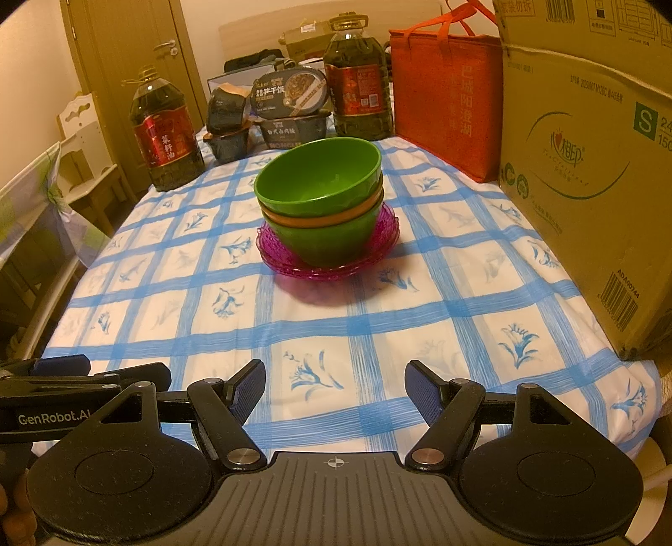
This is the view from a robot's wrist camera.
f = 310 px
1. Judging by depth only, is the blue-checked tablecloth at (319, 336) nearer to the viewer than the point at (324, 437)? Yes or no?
No.
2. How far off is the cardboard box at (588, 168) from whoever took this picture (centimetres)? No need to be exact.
Roughly 25 cm.
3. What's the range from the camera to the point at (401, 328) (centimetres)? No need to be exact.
Roughly 33 cm.
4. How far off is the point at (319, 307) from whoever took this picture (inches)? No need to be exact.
Roughly 14 in.
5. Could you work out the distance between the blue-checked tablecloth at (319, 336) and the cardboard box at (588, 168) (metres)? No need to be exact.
Roughly 0.37 m.
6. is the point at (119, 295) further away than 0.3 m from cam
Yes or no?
Yes.
